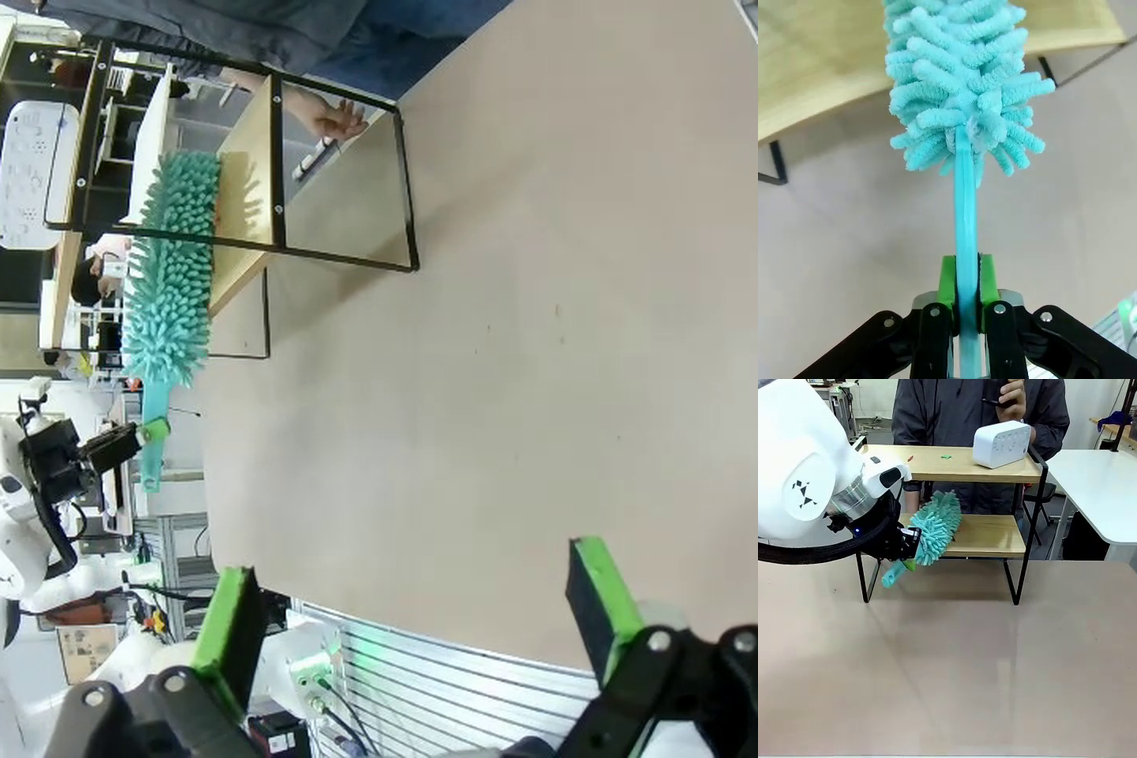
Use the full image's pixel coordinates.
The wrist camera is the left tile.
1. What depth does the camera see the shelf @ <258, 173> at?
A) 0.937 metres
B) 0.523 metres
B
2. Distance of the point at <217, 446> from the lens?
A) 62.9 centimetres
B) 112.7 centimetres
B
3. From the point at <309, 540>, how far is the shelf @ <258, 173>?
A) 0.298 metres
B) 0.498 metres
B
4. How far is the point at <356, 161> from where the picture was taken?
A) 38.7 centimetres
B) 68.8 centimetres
B
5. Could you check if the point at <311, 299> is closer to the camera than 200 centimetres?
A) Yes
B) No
A
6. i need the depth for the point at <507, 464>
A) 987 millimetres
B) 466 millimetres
B
